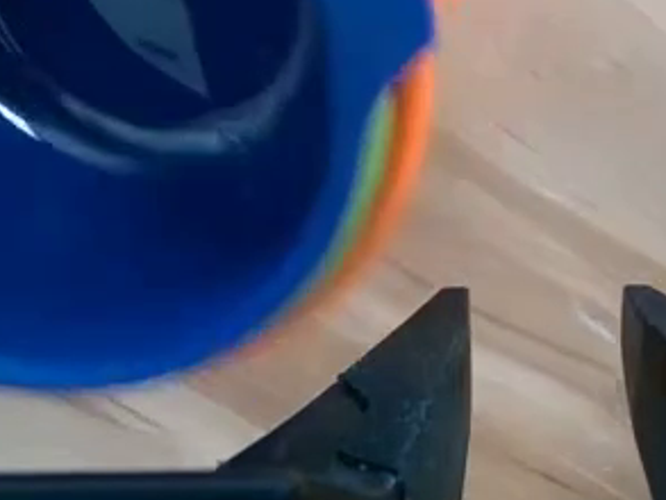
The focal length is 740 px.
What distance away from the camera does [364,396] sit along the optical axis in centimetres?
7.2

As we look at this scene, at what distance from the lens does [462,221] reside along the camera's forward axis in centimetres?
14.6

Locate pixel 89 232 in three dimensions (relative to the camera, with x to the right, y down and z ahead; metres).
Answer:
(-0.033, -0.003, 0.113)

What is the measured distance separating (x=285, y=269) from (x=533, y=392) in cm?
10.1

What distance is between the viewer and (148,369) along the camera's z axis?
9.3 cm

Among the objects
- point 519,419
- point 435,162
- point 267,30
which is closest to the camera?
point 267,30

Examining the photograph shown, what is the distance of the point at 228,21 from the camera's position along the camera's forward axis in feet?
0.396

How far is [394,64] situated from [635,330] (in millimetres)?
51

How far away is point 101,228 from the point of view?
0.373 ft

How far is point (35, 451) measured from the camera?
0.642ft

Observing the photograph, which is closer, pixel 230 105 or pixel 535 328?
pixel 230 105

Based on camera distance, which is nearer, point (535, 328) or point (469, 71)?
point (469, 71)

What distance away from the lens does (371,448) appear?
62mm

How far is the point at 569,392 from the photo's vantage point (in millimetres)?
163

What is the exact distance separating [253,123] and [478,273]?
0.057m

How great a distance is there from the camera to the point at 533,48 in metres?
0.127

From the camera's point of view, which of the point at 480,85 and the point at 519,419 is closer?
the point at 480,85

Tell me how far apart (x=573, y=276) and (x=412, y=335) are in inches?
2.92

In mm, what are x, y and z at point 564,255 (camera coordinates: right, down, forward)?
(48, 1, 146)

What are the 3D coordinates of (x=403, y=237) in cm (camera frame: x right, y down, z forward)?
(1.5, -0.3, 15.0)

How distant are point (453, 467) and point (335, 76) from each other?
4.5cm

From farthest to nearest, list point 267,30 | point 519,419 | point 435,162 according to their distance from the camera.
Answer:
point 519,419 → point 435,162 → point 267,30
